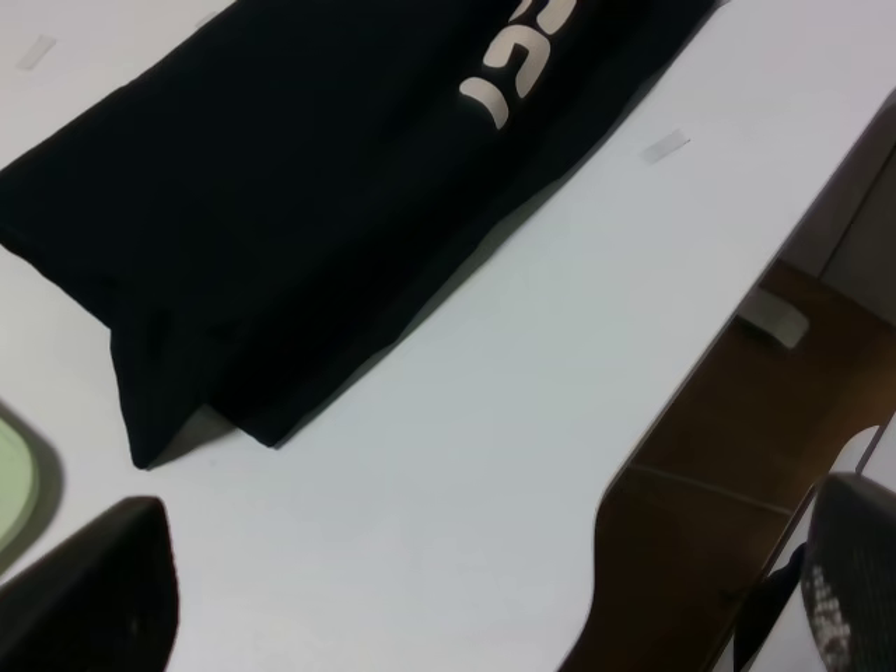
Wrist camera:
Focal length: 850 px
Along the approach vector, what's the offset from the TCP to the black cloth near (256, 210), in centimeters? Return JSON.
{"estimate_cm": 28.6}

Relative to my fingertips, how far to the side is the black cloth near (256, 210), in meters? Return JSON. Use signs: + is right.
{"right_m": -0.094}

